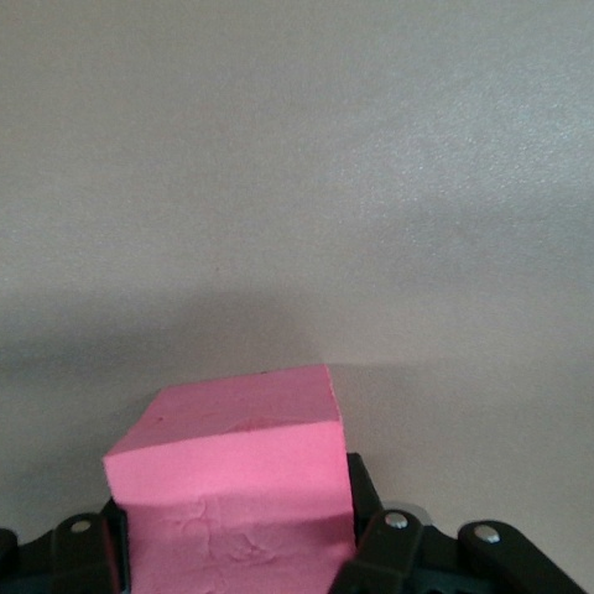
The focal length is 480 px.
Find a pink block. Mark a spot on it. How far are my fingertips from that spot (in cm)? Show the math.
Where the fingertips would meet: pixel (250, 473), depth ≈ 16.4 cm
Pink block: pixel (228, 475), depth ≈ 11.2 cm
Ahead = object depth - fingertip depth = 11.2 - 16.4 = -5.2 cm
Right of the fingertips ≈ -0.2 cm
Down from the fingertips ≈ -1.8 cm
Total distance = √(ahead² + right² + down²) = √((-5.2)² + (-0.2)² + (-1.8)²) = 5.5 cm
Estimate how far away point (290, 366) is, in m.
0.170
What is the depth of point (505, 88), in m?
0.157
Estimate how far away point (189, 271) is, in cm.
16.8
